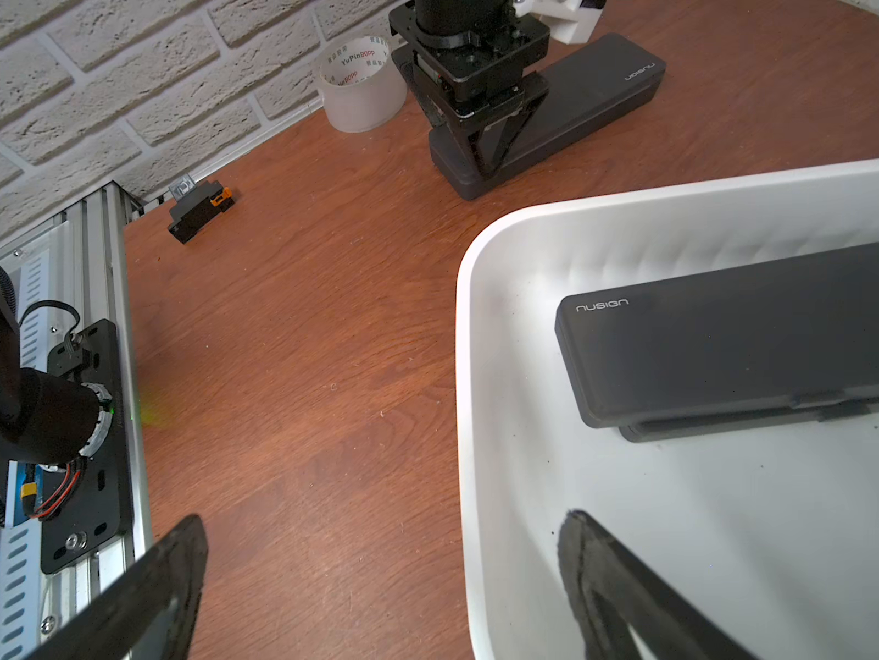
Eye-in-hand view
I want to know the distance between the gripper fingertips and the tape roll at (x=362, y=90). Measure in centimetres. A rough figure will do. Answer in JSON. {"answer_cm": 40}
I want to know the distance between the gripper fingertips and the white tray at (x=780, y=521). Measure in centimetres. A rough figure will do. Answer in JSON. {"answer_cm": 23}
